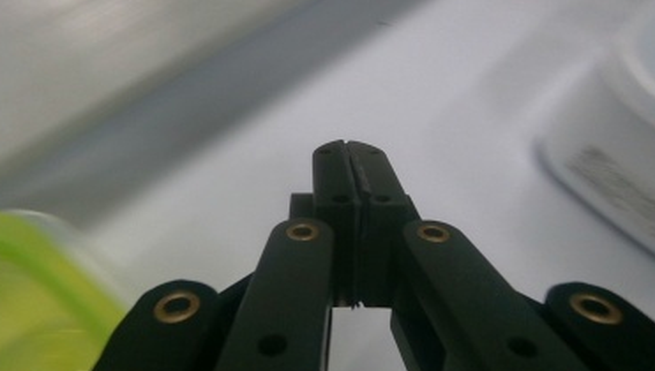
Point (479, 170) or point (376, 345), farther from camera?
Point (479, 170)

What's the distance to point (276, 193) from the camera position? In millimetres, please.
About 171 mm

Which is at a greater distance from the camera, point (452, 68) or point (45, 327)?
Point (452, 68)

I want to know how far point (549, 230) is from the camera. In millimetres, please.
About 172 mm

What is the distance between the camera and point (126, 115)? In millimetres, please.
About 183 mm

